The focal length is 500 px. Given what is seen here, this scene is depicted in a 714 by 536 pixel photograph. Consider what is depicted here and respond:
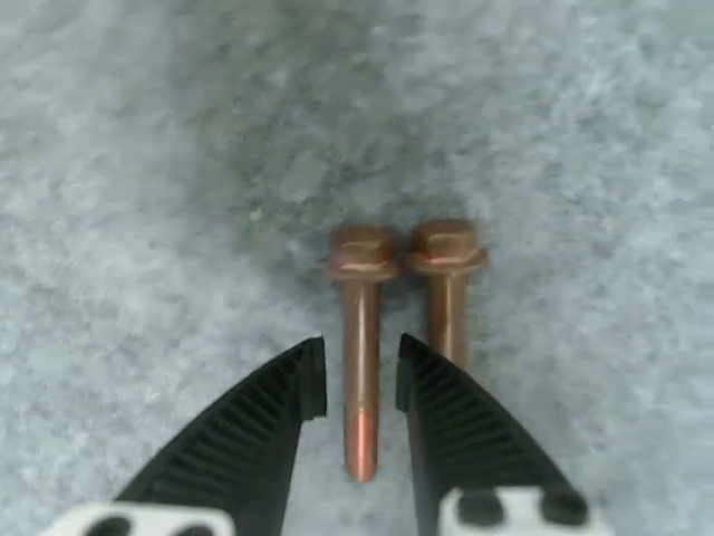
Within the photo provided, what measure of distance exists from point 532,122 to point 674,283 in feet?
0.19

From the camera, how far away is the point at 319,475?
0.16 meters

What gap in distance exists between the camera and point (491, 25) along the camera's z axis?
120 millimetres

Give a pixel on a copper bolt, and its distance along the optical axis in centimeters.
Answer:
[359, 318], 13.0 centimeters

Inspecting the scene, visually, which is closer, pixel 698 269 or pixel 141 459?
pixel 698 269

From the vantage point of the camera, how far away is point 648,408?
14.6 centimetres

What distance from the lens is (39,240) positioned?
0.455 feet

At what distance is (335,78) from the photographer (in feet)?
0.41

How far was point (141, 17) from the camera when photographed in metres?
0.12

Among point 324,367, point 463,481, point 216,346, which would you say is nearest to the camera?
point 463,481

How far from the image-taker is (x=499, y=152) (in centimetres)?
12.8

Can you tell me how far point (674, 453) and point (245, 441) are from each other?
13.0 cm

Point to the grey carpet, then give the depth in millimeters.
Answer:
[169, 168], 132 millimeters

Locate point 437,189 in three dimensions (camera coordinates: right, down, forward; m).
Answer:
(0.021, -0.020, 0.131)

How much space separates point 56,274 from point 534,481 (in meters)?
0.13

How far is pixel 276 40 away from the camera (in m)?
0.12

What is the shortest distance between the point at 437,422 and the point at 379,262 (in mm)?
41

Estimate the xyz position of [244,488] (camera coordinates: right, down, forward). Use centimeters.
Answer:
(-1.8, 3.6, 8.3)

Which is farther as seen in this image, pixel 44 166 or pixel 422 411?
pixel 44 166
